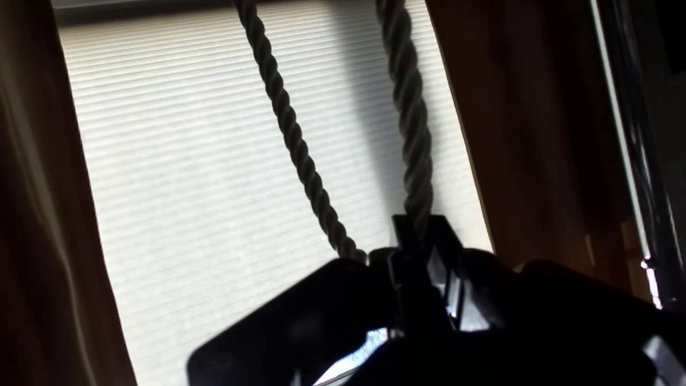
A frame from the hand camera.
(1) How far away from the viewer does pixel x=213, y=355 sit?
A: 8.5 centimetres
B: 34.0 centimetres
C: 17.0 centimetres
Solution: A: 8.5 centimetres
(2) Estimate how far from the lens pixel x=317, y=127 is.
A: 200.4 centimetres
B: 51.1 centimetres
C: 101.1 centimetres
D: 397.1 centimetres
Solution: C: 101.1 centimetres
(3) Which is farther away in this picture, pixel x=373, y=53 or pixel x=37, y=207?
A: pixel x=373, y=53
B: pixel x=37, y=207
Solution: A: pixel x=373, y=53
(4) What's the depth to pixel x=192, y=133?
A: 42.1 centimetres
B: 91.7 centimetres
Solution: B: 91.7 centimetres
